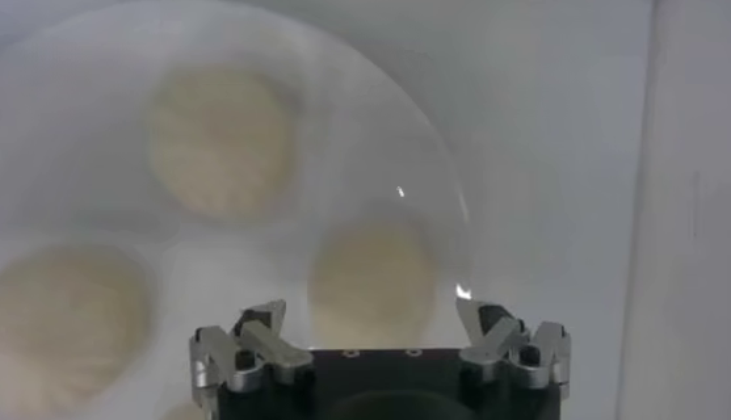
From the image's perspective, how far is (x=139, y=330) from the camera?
0.768ft

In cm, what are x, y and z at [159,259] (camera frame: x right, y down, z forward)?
(-11.4, 2.7, 23.6)

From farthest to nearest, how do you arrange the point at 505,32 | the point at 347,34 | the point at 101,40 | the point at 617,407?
the point at 617,407
the point at 505,32
the point at 347,34
the point at 101,40

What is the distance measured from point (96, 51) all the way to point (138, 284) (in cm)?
12.4

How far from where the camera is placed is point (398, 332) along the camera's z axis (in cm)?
27.8

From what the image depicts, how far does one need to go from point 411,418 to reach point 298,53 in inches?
7.87

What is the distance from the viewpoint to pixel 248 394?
14.0 centimetres

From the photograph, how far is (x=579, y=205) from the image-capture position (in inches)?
12.78

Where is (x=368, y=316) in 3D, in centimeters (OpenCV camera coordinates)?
(0.1, 6.7, 27.2)

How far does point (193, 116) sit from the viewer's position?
0.238m

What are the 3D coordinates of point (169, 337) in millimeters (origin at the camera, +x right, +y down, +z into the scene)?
(-109, 71, 239)

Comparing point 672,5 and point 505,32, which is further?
point 672,5

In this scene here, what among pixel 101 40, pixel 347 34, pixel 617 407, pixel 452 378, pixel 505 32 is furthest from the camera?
pixel 617 407

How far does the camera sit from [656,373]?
12.81 inches

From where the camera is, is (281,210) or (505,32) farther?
(505,32)

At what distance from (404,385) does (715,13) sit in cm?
35.6

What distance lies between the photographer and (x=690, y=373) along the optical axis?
0.305m

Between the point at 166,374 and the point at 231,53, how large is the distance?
0.183 metres

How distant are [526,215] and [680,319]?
133 mm

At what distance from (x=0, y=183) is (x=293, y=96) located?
157 millimetres

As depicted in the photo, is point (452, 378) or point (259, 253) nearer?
point (452, 378)

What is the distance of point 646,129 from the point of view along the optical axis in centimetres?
34.4

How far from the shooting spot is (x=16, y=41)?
8.52 inches
